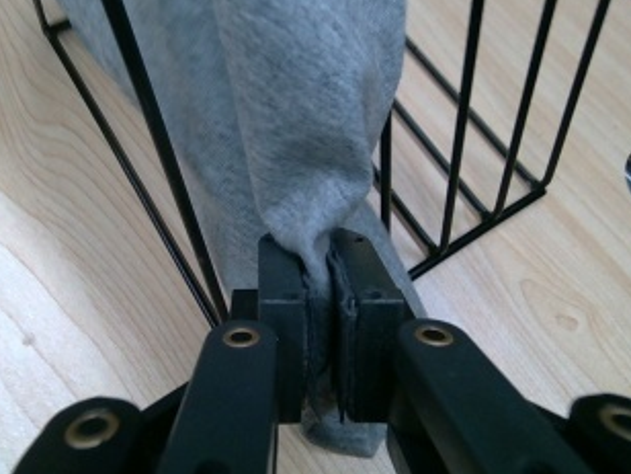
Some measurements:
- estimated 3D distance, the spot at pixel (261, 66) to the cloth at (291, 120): 11mm
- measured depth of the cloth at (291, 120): 82mm
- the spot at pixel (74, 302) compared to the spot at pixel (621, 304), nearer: the spot at pixel (74, 302)
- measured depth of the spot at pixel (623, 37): 267mm
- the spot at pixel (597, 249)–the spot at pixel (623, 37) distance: 138mm
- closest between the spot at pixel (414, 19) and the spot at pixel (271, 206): the spot at pixel (271, 206)
